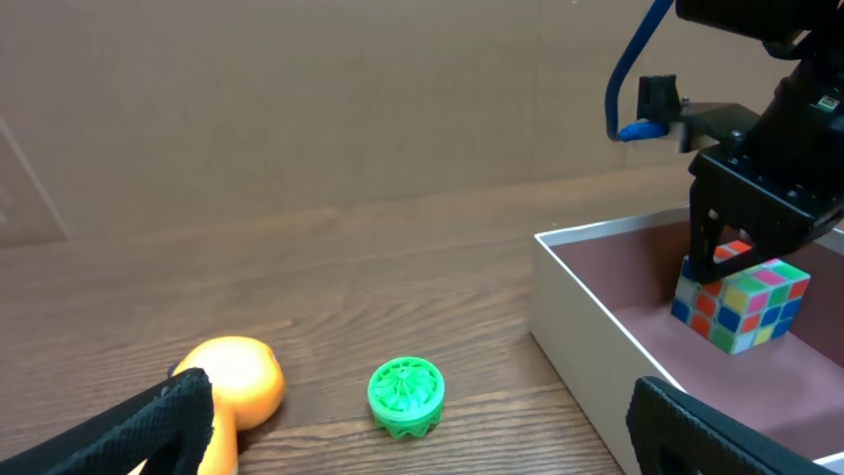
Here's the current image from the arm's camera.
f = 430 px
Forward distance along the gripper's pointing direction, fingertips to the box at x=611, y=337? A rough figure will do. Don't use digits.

one hundred fifteen millimetres

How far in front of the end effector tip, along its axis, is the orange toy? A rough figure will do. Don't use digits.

one hundred thirty-nine millimetres

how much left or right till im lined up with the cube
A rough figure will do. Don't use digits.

two hundred twenty millimetres right

